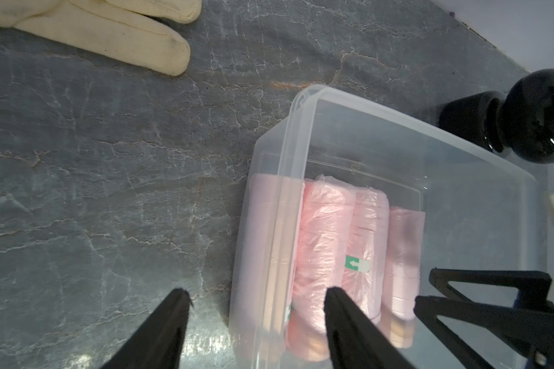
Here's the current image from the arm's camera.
Given the gripper's current pointing direction, how far ahead of the fingertips is the cream glove at 100,20? Answer in centimetres.
Answer:
11.9cm
To aim the TCP right at the cream glove at 100,20, is that up or down in the image?
Answer:
up
Where is the cream glove at 100,20 left-right relative to the gripper fingers, and how far? Answer in centimetres.
Answer:
10.6cm left
